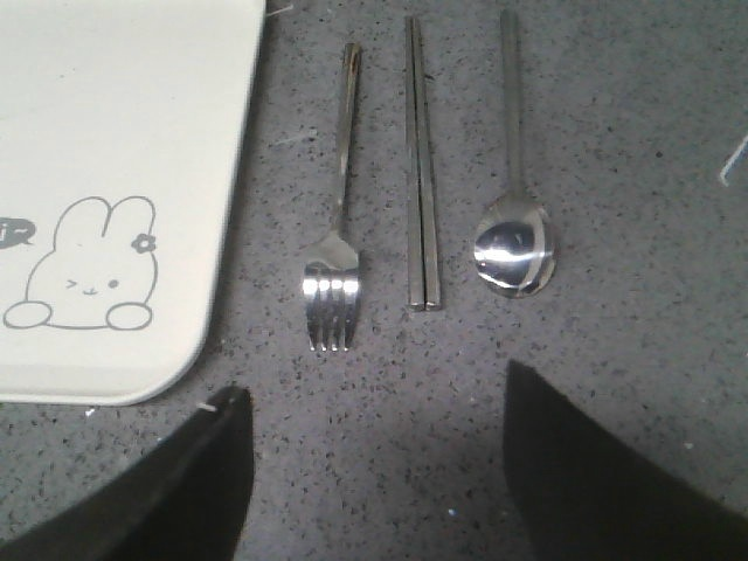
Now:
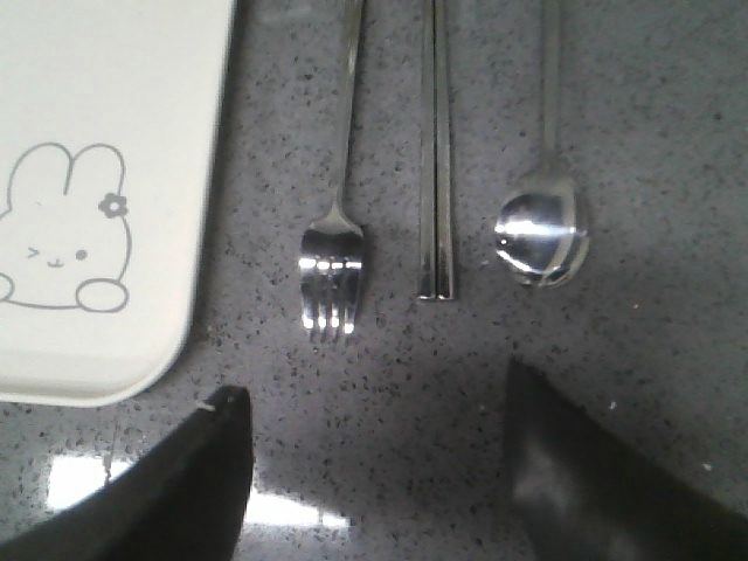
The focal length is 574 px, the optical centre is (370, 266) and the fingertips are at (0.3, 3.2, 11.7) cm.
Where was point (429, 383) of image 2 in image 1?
[422, 381]
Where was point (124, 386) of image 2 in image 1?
[144, 389]
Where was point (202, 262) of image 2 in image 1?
[218, 285]
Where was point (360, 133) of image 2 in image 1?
[355, 180]
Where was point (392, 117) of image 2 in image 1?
[382, 166]
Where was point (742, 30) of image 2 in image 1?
[672, 89]
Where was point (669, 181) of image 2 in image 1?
[623, 206]
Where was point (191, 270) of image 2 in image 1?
[208, 291]
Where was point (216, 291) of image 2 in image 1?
[230, 310]
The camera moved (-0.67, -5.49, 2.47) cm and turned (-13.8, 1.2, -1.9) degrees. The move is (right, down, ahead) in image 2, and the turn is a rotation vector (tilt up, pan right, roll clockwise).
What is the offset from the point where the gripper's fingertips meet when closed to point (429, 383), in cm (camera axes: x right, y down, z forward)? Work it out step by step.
In image 1: (422, 381)
Lens distortion: small
Corrected for the turn = (422, 381) rotated by (13.8, -1.2, 1.9) degrees = (407, 243)
Parallax in y = 243 − 383 = -140 px
Pixels from centre = 243 − 266 = -23 px
Depth = (focal length × move down − pixels from centre × move ahead) / parallax = (574 × (-5.49) − (-23) × 2.47) / (-140) = (-3151.26 − (-56.81)) / (-140) = -3094.45 / (-140) = 22.1 cm
Right of the camera = (x − centre x) × depth / focal length = (429 − 370) × 22.1 / 574 = 2.3 cm
Down from the camera = (y − centre y) × depth / focal length = (383 − 266) × 22.1 / 574 = 4.5 cm
Offset = (right, down, depth) − fingertips = (2.3, 4.5, 22.1) − (0.3, 3.2, 11.7) = (2.0, 1.3, 10.4) cm
If I closed now, would that point be between the fingertips? no
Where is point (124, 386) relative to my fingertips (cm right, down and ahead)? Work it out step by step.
In image 1: (144, 389)
Lens distortion: small
Corrected for the turn = (144, 389) rotated by (13.8, -1.2, 1.9) degrees = (133, 242)
Parallax in y = 242 − 386 = -144 px
Pixels from centre = 242 − 266 = -24 px
Depth = (focal length × move down − pixels from centre × move ahead) / parallax = (574 × (-5.49) − (-24) × 2.47) / (-144) = (-3151.26 − (-59.28)) / (-144) = -3091.98 / (-144) = 21.5 cm
Right of the camera = (x − centre x) × depth / focal length = (124 − 370) × 21.5 / 574 = -9.2 cm
Down from the camera = (y − centre y) × depth / focal length = (386 − 266) × 21.5 / 574 = 4.5 cm
Offset = (right, down, depth) − fingertips = (-9.2, 4.5, 21.5) − (0.3, 3.2, 11.7) = (-9.5, 1.3, 9.8) cm
If I closed now, would that point be between the fingertips? no
